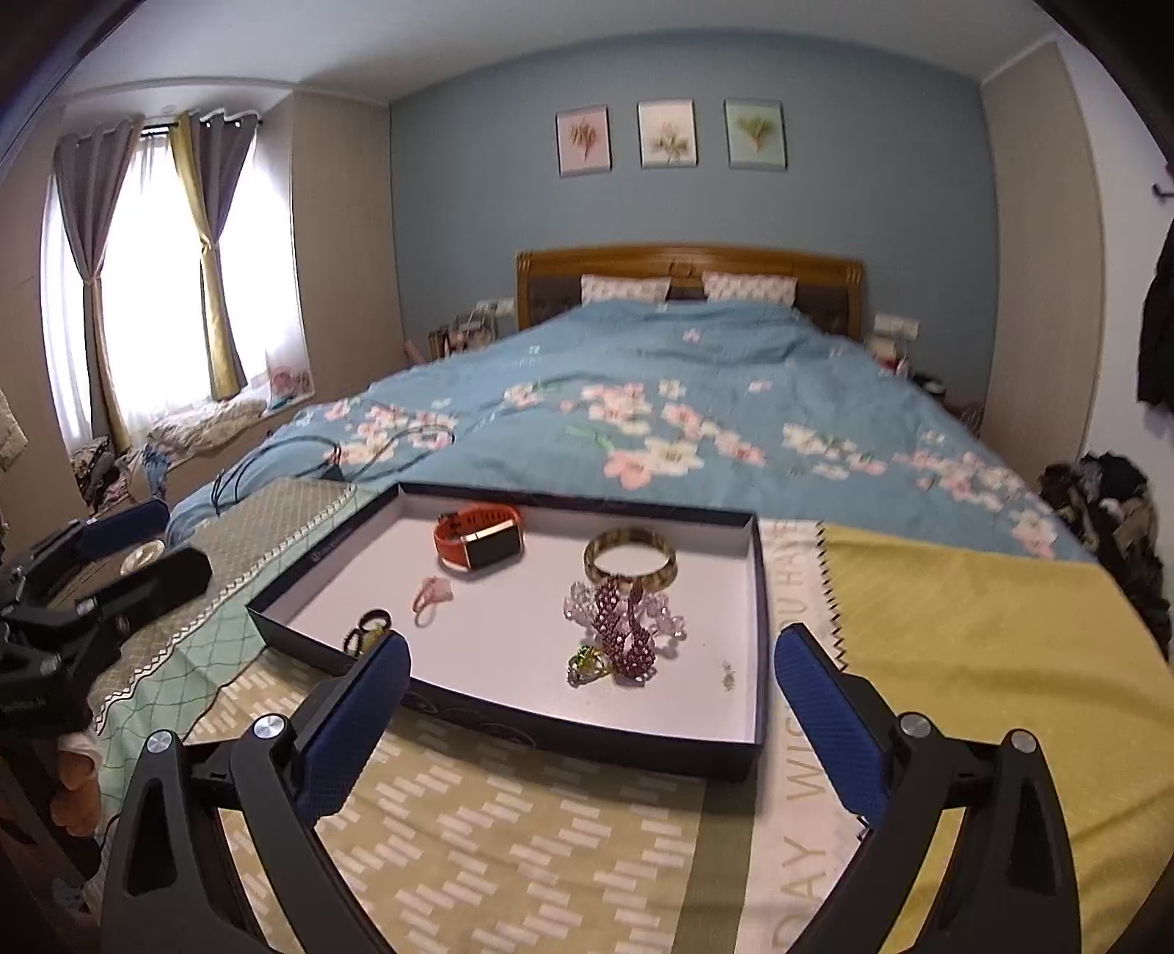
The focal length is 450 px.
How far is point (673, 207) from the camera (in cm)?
188.7
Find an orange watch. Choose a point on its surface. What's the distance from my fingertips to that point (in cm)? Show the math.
Where the fingertips would meet: pixel (593, 632), depth ≈ 12.9 cm
Orange watch: pixel (478, 545), depth ≈ 29.8 cm
Forward = object depth − fingertip depth = 29.8 − 12.9 = 16.9 cm
Right of the fingertips ≈ -7.6 cm
Down from the fingertips ≈ -1.1 cm
Total distance = √(forward² + right² + down²) = √(16.9² + (-7.6)² + (-1.1)²) = 18.6 cm
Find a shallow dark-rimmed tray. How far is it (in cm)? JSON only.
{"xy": [514, 727], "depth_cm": 17.7}
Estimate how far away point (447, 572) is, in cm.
30.4
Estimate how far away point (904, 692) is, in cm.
18.4
